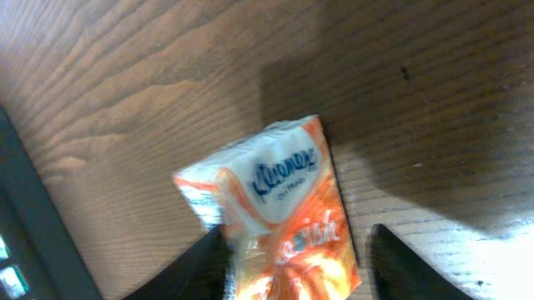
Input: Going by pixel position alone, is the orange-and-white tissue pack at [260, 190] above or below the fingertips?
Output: Above.
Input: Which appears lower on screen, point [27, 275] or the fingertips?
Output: Point [27, 275].
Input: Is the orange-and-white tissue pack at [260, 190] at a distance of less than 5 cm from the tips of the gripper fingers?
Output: Yes.
